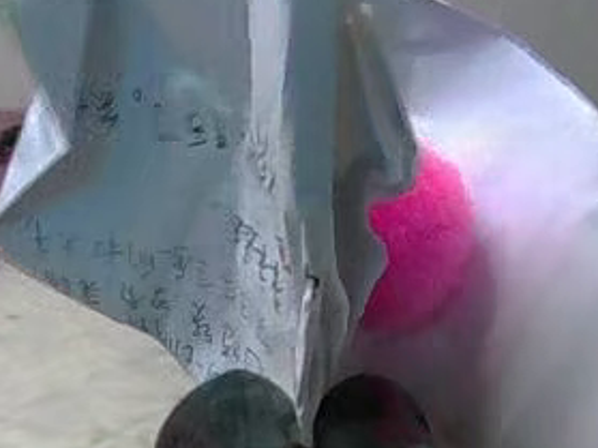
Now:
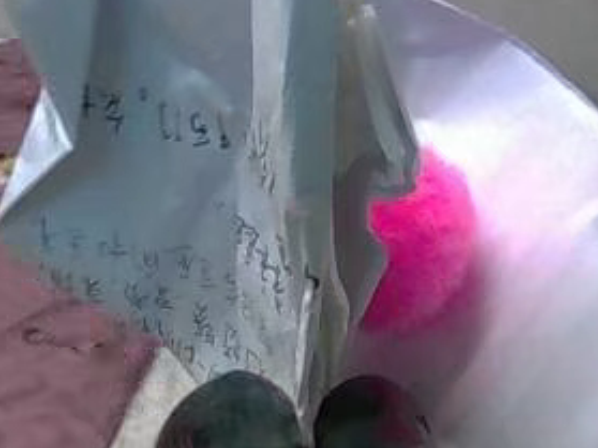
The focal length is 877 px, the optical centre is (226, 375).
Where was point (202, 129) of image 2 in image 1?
moved
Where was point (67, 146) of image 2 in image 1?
moved
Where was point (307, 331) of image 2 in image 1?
moved
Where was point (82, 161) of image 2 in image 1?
moved
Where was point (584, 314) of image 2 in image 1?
moved
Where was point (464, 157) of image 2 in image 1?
moved
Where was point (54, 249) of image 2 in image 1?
moved
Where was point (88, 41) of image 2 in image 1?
moved
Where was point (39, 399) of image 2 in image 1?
out of view
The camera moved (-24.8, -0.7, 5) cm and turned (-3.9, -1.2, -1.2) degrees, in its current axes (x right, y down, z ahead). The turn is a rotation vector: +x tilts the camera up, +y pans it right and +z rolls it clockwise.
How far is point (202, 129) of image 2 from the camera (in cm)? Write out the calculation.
Match in image 1: it moved, so can't triangulate
Estimated depth ~ 12.2 cm
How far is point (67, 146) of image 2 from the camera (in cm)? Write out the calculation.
Match in image 1: it moved, so can't triangulate
Estimated depth ~ 12.9 cm
